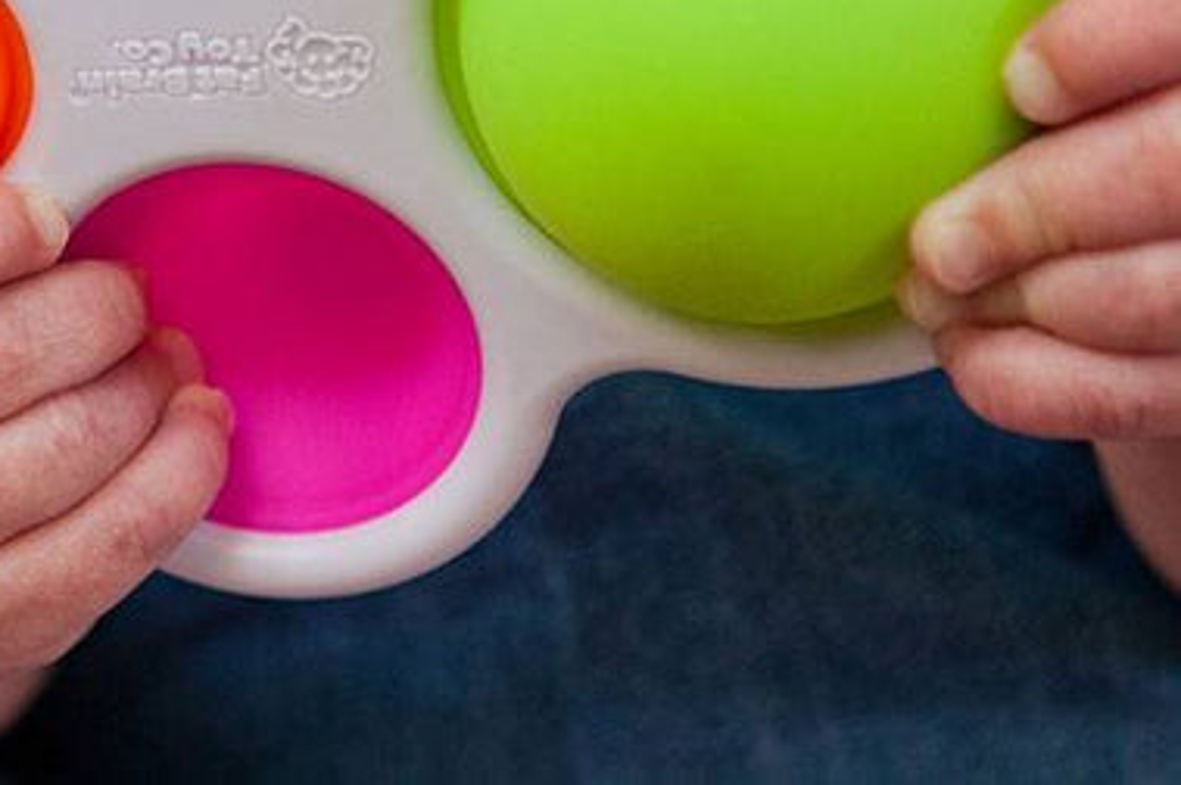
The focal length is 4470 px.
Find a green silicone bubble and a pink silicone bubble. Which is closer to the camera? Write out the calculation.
Green silicone bubble: at (743, 26), depth ≈ 38.8 cm
Pink silicone bubble: at (303, 334), depth ≈ 44.1 cm
Comparison: 38.8 < 44.1
Answer: green silicone bubble
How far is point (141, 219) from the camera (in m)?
0.433
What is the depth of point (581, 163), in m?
0.402
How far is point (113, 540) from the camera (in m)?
0.423
